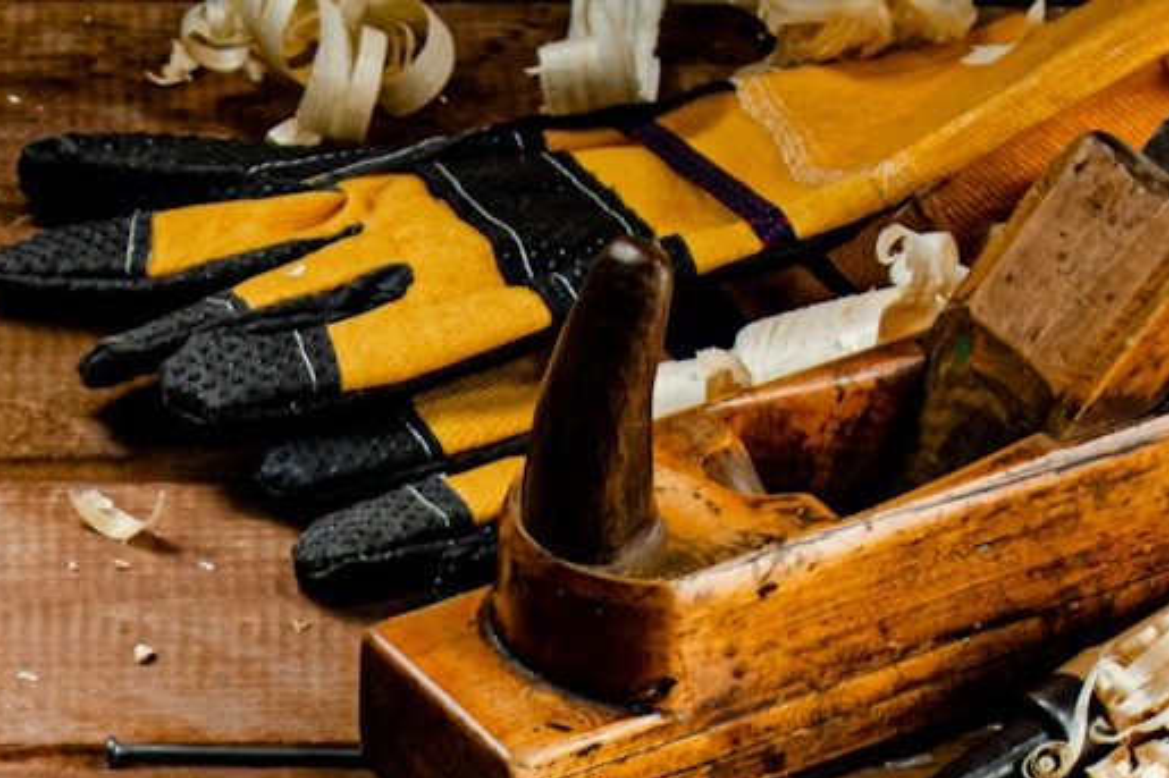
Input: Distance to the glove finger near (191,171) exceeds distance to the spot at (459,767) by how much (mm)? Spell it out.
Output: One hundred thirty-eight millimetres.
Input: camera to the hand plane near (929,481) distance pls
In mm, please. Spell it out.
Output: Eight hundred seventy-five millimetres.
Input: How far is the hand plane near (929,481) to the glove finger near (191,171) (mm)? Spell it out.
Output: Two hundred one millimetres.
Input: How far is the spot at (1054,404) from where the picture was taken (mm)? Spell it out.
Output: Eight hundred sixty-six millimetres.
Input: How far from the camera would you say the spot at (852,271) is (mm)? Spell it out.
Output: Nine hundred sixty-five millimetres.
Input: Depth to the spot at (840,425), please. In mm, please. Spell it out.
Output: Eight hundred eighty-nine millimetres.
